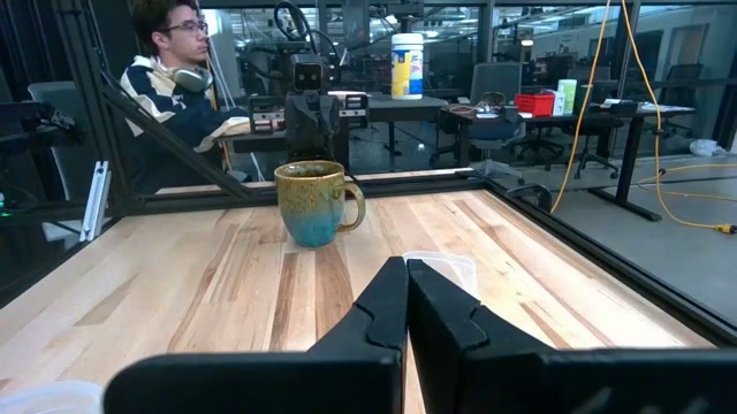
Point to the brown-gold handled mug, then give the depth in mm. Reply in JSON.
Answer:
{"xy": [313, 201], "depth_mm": 512}

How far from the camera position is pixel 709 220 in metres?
2.656

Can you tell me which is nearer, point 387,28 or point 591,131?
point 387,28

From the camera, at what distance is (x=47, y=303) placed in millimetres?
440

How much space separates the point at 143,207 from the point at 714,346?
2.832ft

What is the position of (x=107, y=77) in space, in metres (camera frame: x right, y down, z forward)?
(-0.457, -0.225, 0.628)

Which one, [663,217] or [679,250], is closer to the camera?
[679,250]

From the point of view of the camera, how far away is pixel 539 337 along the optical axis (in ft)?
1.177

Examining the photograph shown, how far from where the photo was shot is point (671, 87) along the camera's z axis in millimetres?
3767

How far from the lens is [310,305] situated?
0.422 meters

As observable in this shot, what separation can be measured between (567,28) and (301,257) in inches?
157.91

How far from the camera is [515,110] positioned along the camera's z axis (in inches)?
100.86

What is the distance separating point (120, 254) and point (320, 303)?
1.160ft

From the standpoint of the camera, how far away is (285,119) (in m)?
0.563

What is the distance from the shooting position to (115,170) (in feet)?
2.208

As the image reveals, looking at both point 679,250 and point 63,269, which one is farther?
point 679,250

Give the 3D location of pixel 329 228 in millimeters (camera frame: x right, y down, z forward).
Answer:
(-66, 28, 545)

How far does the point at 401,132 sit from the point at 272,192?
326.7cm
